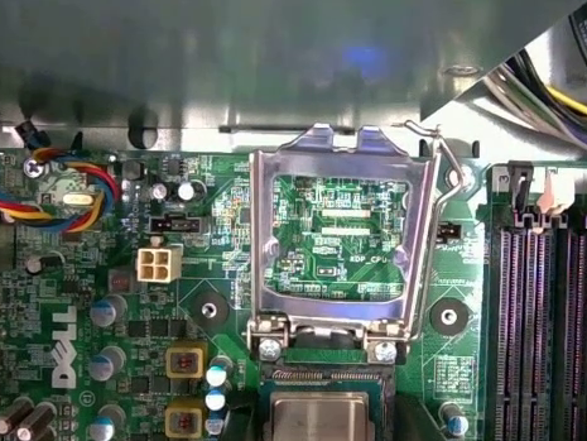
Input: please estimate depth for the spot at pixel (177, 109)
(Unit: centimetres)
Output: It's about 13.0 centimetres away.
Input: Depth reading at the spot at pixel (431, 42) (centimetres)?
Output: Estimated at 7.2 centimetres.
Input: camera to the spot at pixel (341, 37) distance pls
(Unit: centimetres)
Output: Maybe 7.1 centimetres.
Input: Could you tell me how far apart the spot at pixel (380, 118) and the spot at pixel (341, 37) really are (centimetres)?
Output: Close to 6.8 centimetres.
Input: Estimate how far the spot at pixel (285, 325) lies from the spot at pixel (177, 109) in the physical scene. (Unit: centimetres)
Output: About 7.1 centimetres.
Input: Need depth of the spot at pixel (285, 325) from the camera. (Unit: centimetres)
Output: Its depth is about 15.3 centimetres.
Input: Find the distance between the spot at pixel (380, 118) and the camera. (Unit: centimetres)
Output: Looks like 13.7 centimetres.
